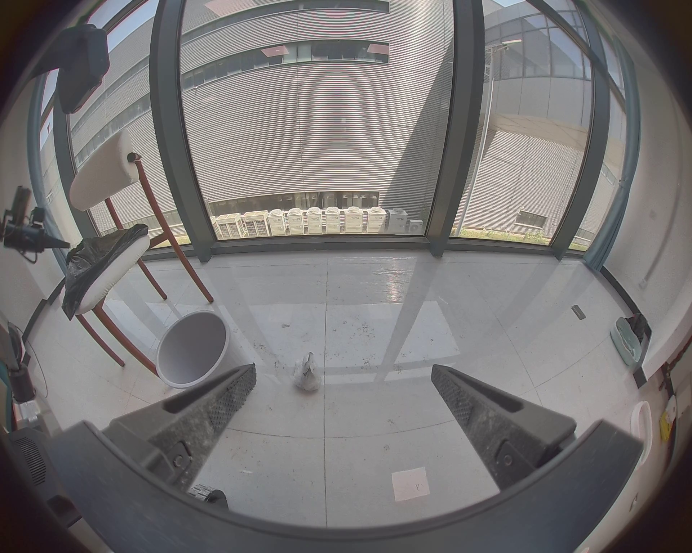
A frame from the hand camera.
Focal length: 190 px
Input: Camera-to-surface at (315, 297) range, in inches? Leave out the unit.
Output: 32.8
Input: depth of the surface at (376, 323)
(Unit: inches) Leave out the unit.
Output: 28.6
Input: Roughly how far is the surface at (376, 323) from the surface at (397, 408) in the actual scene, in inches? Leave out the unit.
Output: 12.7
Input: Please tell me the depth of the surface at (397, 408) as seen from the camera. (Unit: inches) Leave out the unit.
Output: 19.1
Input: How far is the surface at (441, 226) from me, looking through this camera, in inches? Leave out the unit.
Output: 38.2
